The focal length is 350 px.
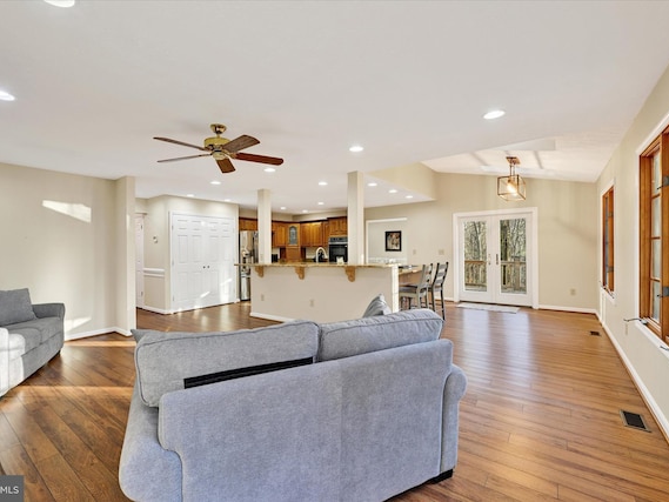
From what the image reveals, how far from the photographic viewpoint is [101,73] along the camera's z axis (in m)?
2.04

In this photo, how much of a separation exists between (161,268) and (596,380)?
6694mm

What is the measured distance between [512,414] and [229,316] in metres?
4.78

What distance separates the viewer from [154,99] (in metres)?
2.41

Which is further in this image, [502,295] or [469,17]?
[502,295]

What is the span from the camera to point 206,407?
1185 millimetres

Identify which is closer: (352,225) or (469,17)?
(469,17)

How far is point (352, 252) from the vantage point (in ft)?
16.5

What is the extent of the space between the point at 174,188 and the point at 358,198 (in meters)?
3.19

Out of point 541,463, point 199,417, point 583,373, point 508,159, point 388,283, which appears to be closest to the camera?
point 199,417

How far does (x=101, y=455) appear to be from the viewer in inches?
78.7

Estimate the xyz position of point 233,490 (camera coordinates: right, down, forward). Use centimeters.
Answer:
(-37, 86, 125)

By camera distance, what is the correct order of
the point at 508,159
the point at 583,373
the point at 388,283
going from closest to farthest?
1. the point at 583,373
2. the point at 388,283
3. the point at 508,159

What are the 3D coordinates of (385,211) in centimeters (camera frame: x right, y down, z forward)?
(126, -101, 892)

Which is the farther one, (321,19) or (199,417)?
(321,19)

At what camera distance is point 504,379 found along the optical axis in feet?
10.8

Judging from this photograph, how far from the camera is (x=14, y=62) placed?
1.90m

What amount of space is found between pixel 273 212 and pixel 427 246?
4.47m

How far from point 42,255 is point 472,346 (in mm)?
5524

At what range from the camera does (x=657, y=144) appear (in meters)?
2.58

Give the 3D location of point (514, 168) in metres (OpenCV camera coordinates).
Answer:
(3.09, -1.42, 6.21)

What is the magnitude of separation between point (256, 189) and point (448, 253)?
174 inches

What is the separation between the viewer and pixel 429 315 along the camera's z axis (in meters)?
1.95
